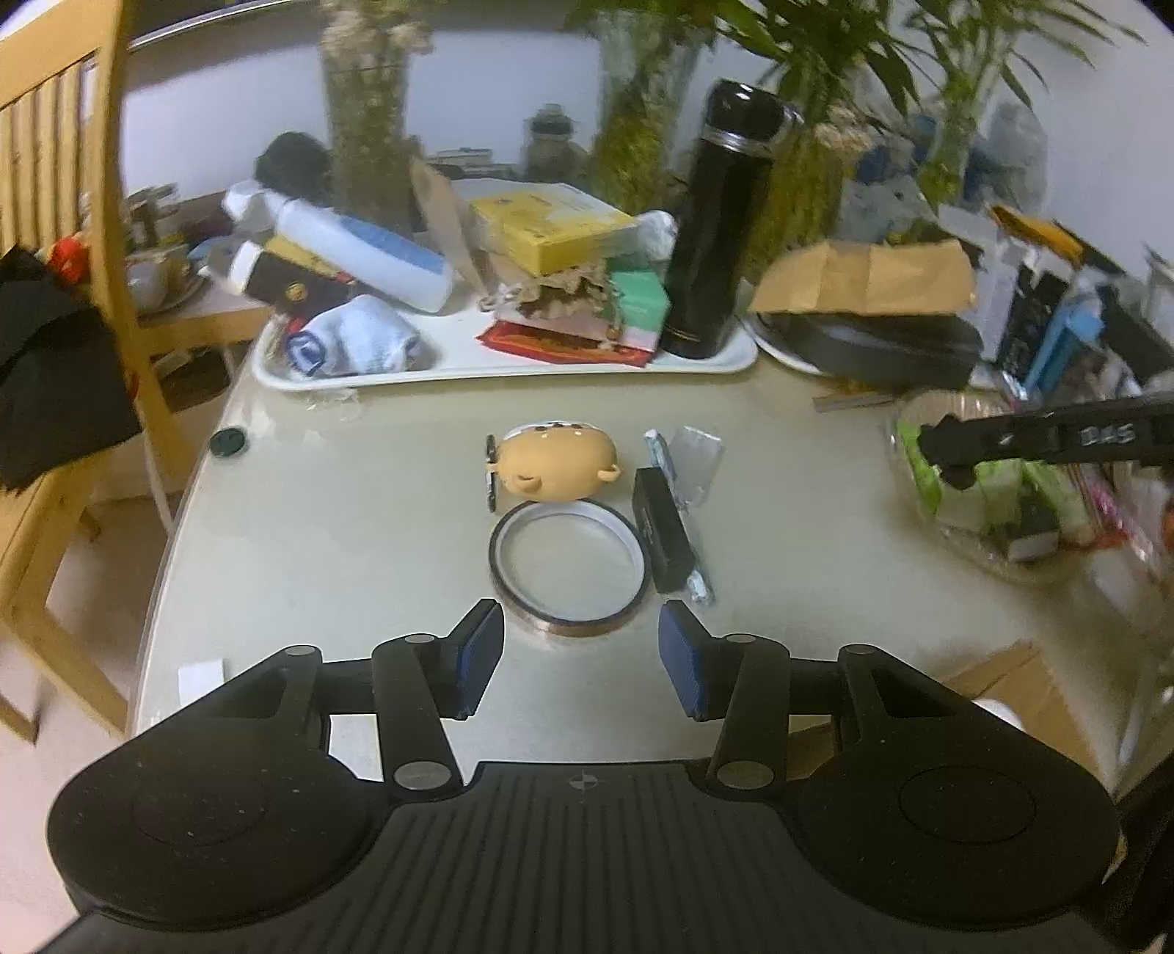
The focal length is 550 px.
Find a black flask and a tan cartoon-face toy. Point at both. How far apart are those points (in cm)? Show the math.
Black flask: pixel (743, 117), depth ≈ 31.0 cm
Tan cartoon-face toy: pixel (552, 461), depth ≈ 29.7 cm
Difference across the image ≈ 28.1 cm
Depth difference = 31.0 − 29.7 = 1.3 cm
Straight-line distance = √(difference across the image² + depth difference²) = √(28.1² + 1.3²) = 28.1 cm
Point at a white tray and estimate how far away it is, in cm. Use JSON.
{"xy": [450, 336], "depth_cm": 43.8}
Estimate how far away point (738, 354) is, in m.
0.459
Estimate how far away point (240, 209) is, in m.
0.336
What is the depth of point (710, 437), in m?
0.382
